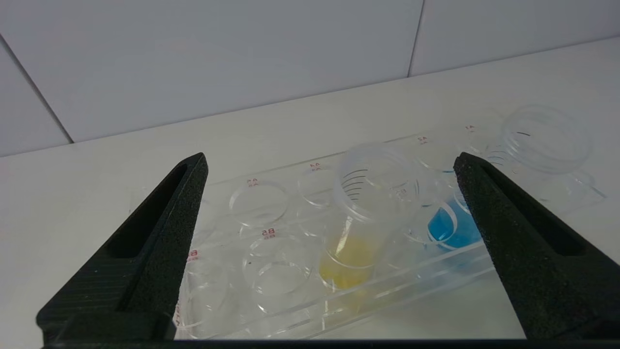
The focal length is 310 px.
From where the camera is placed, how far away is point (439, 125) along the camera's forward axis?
33.4cm

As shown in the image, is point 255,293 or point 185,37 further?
point 185,37

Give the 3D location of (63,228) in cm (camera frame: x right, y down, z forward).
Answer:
(-19.3, 4.5, 24.5)

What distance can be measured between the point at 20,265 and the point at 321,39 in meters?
0.328

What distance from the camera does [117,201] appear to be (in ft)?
0.867

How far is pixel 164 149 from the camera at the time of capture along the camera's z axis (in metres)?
0.313

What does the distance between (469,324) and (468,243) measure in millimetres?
57

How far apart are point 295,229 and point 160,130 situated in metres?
0.198

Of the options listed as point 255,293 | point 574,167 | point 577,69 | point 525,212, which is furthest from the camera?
point 577,69

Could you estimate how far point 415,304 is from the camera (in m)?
0.198

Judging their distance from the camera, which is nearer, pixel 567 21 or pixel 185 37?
pixel 185 37

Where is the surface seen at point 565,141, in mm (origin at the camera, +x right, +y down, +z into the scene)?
(262, -31, 313)

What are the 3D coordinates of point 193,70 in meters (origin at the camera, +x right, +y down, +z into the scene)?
(-0.114, -0.103, 0.314)

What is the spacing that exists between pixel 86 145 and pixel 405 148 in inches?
12.77

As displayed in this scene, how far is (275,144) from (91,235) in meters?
0.173

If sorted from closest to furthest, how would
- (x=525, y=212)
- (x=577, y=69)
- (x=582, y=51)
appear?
1. (x=525, y=212)
2. (x=577, y=69)
3. (x=582, y=51)

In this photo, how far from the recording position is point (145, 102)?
319 millimetres

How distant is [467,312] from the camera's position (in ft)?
0.637

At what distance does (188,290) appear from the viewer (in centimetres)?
20.4

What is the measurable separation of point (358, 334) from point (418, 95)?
0.290 meters

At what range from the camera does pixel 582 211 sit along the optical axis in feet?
0.819

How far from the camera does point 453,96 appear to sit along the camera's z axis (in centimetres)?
37.6

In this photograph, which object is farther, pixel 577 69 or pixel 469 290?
pixel 577 69
